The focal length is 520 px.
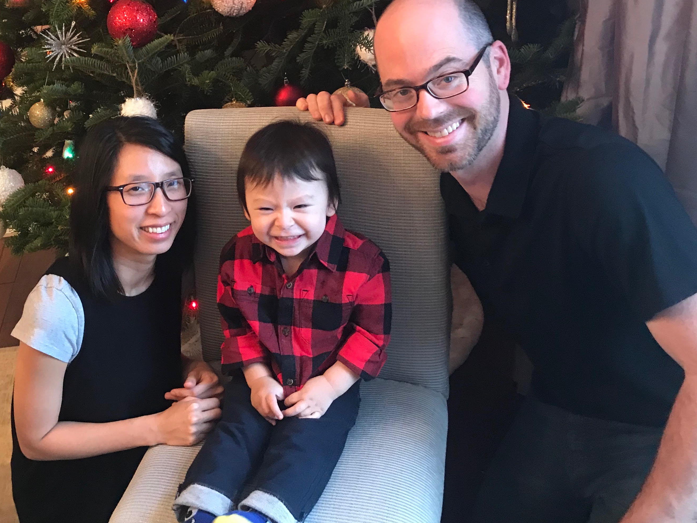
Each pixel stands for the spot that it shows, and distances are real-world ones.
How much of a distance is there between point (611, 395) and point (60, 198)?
4.70 feet

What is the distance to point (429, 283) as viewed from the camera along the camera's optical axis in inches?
44.7

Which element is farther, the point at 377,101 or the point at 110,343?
the point at 377,101

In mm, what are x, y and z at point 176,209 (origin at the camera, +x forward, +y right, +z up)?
(1058, -354, 106)

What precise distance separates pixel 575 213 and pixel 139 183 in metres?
0.81

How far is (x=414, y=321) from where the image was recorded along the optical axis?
1.17 metres

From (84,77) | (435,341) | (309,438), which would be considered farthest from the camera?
(84,77)

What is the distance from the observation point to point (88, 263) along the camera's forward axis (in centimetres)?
101

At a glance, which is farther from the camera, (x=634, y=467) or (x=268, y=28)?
(x=268, y=28)

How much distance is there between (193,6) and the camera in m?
1.34

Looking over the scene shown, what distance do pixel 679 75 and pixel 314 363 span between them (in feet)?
3.20

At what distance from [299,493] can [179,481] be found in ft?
0.85

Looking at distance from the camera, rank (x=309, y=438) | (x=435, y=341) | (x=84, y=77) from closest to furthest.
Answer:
(x=309, y=438) → (x=435, y=341) → (x=84, y=77)

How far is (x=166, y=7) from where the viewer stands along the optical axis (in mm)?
1513

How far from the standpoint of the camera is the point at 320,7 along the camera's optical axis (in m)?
1.27

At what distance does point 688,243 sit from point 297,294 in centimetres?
68

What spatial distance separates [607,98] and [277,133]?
838mm

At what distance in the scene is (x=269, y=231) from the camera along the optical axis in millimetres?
998

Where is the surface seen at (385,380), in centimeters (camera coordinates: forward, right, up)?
(123, 9, -28)

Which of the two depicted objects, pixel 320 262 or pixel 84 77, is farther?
pixel 84 77

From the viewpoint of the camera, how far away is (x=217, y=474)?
91cm

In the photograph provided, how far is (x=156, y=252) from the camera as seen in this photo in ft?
3.47

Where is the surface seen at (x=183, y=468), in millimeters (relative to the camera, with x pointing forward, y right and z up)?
(1013, -324, -407)
